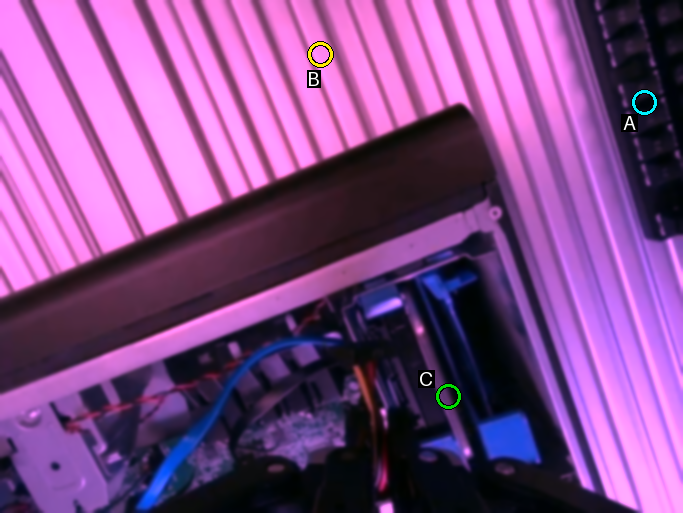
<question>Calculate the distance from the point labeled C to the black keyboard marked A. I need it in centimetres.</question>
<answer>24.6 centimetres</answer>
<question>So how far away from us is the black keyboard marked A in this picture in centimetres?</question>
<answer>28.7 centimetres</answer>
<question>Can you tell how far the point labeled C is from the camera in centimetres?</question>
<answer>19.7 centimetres</answer>
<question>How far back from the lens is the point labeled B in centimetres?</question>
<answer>32.0 centimetres</answer>
